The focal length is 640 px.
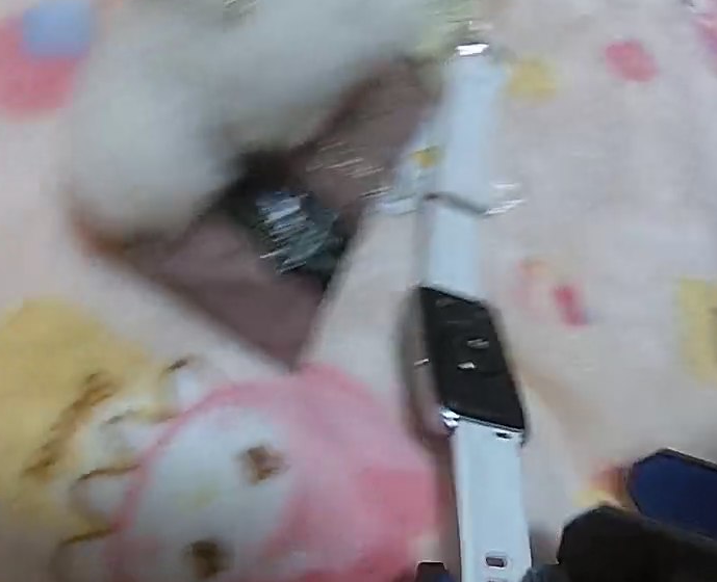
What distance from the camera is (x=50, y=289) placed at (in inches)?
4.25

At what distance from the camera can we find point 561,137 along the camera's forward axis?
0.183 meters

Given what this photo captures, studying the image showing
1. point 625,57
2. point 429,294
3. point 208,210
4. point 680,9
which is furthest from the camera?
point 680,9

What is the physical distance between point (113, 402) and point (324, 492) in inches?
1.68

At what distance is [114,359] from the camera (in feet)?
0.359

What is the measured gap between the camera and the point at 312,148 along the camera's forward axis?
0.435 ft

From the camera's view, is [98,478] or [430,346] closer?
[98,478]

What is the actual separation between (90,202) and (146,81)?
0.080 ft

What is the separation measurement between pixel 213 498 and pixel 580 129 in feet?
0.496

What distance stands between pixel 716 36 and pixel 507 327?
0.227 metres

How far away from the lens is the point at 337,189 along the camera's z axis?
136 mm

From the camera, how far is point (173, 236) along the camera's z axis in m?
0.119

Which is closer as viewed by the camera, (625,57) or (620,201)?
(620,201)

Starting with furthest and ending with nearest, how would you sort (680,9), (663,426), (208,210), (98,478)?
(680,9)
(663,426)
(208,210)
(98,478)

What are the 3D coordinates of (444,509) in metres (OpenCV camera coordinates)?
(0.017, 0.045, 0.125)

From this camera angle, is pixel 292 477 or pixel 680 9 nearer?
pixel 292 477

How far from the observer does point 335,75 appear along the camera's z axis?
0.367 ft

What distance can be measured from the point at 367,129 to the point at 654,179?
0.112 metres

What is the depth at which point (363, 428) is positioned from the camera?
0.125 metres

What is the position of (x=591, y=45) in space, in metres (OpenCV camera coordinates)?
(0.076, -0.090, 0.204)

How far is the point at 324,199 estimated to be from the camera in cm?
13.4

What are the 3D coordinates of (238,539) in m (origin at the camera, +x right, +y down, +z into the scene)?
(-0.022, 0.043, 0.106)

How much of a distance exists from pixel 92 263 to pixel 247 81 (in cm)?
4.2
